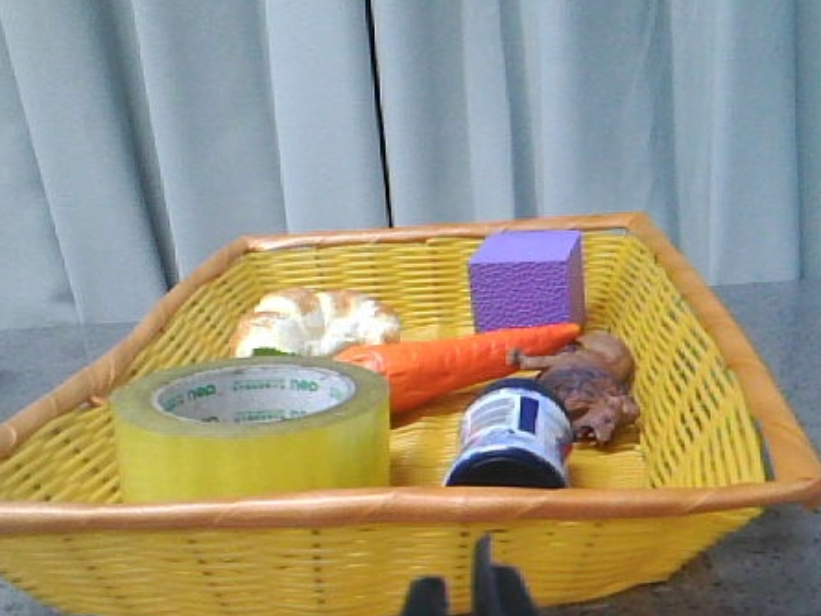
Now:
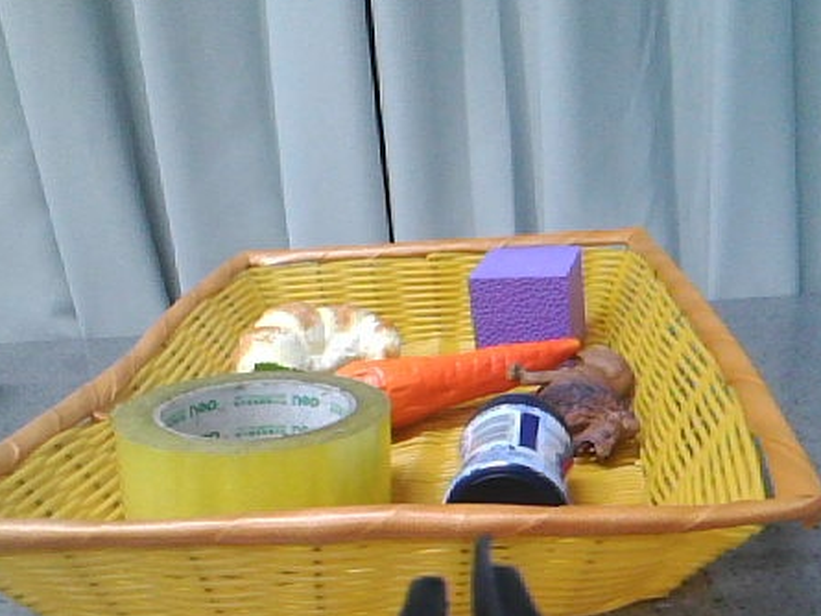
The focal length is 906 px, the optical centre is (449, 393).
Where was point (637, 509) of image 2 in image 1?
[636, 493]
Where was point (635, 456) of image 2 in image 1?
[635, 441]
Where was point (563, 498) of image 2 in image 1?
[562, 482]
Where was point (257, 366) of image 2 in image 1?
[255, 351]
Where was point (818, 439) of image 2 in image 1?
[818, 424]
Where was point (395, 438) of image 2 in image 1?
[394, 423]
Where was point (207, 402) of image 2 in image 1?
[205, 387]
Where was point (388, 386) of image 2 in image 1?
[387, 371]
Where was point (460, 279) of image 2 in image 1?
[459, 264]
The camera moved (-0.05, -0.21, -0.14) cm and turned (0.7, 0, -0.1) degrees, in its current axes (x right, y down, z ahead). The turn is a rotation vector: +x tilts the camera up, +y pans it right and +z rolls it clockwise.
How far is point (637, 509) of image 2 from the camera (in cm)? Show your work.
In image 1: (636, 493)
Lens distortion: small
Without the rotation = (636, 493) rotated by (-0.7, 0, 0.1) degrees = (636, 505)
Disparity in y = 505 - 509 = -4 px, too small to triangulate
Depth ~ 26.5 cm
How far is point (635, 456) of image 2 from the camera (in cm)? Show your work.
In image 1: (635, 441)
Lens distortion: small
Without the rotation = (635, 441) rotated by (-0.7, 0, 0.1) degrees = (635, 452)
Disparity in y = 452 - 456 = -4 px, too small to triangulate
Depth ~ 43.7 cm
